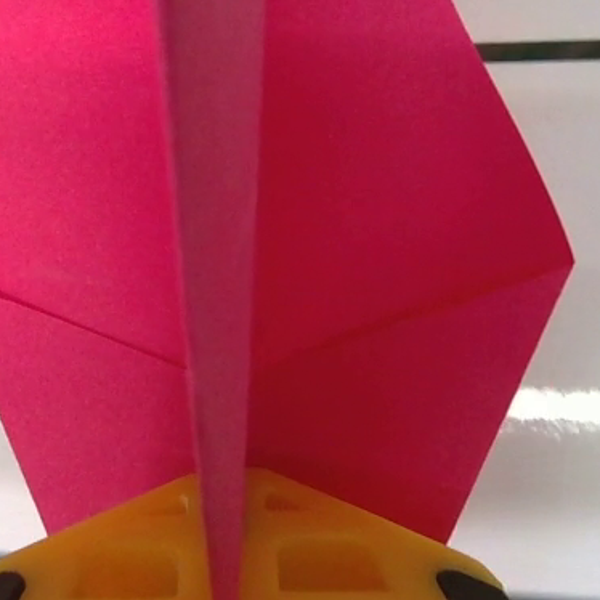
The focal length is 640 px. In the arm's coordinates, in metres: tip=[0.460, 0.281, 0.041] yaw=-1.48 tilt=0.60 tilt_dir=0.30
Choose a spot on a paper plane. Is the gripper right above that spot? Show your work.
Paper plane: at (71, 251)
Spot straight below the gripper: (245, 473)
Gap right in the picture ≈ -0.021 m
Gap up in the picture ≈ 0.038 m
Picture right, in the arm's axes = (cos(yaw), sin(yaw)) = (cos(-1.48), sin(-1.48)) = (0.091, -0.996)
Picture up, in the arm's axes = (-sin(yaw), cos(yaw)) = (0.996, 0.091)
Move = gap right * picture right + gap up * picture up = -0.021 * (0.091, -0.996) + 0.038 * (0.996, 0.091) = (0.036, 0.024) m
Goal = tip + move = (0.460, 0.281) + (0.036, 0.024) = (0.496, 0.305) m
Distance to move = sqrt(0.036^2 + 0.024^2) = 0.043 m
Lined up (within 0.02 m)? 0.043 >= 0.02, so no
